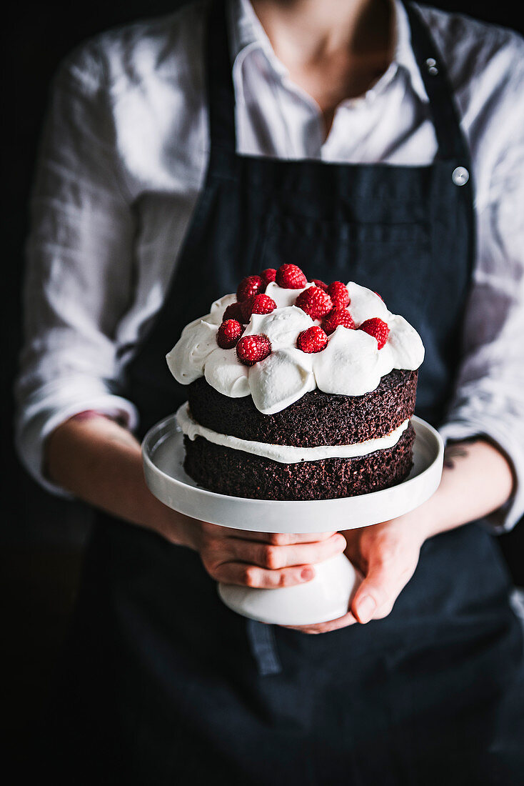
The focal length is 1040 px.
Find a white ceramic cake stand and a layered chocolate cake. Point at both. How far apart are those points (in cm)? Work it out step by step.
White ceramic cake stand: at (290, 521), depth ≈ 69.7 cm
Layered chocolate cake: at (297, 390), depth ≈ 70.8 cm
Offset in the image plane ≈ 8.8 cm
Depth offset = 70.8 - 69.7 = 1.1 cm
Total distance = √(offset in the image plane² + depth offset²) = √(8.8² + 1.1²) = 8.9 cm
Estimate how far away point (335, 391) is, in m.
0.718
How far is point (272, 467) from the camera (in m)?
0.740
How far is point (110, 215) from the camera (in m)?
1.022
